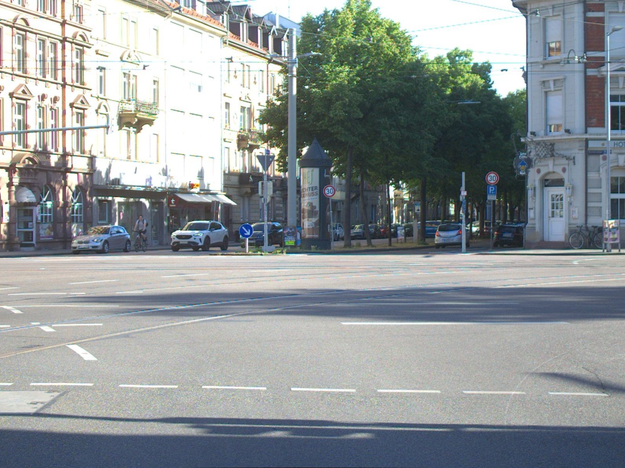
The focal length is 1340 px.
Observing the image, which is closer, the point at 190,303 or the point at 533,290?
the point at 190,303

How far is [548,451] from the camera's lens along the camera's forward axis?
8465mm

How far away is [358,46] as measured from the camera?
226 feet

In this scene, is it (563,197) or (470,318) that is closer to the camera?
(470,318)

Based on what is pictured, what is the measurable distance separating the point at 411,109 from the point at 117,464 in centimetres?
6224

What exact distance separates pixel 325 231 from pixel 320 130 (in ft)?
27.1

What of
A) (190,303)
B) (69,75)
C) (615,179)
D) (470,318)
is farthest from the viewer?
(69,75)

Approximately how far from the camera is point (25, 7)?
6775cm

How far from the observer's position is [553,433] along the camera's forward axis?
9141 millimetres

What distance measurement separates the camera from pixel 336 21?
70556 millimetres

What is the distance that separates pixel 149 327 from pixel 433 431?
764 cm

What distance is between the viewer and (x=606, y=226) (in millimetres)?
57607

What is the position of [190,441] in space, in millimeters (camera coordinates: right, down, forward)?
(-777, 1315, 8511)

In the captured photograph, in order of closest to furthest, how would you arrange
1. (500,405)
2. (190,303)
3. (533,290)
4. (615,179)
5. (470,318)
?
(500,405)
(470,318)
(190,303)
(533,290)
(615,179)

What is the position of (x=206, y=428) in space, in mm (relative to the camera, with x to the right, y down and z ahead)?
(-724, 1316, 9111)

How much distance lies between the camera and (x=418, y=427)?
9260 mm

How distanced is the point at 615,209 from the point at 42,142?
29.7m

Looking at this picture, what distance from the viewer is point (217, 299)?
69.4 feet

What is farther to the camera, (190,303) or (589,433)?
(190,303)

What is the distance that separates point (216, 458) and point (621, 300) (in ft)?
47.5

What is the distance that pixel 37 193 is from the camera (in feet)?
224

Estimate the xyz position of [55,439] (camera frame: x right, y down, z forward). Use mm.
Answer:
(-1625, 1293, 8434)

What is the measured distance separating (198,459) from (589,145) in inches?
2030
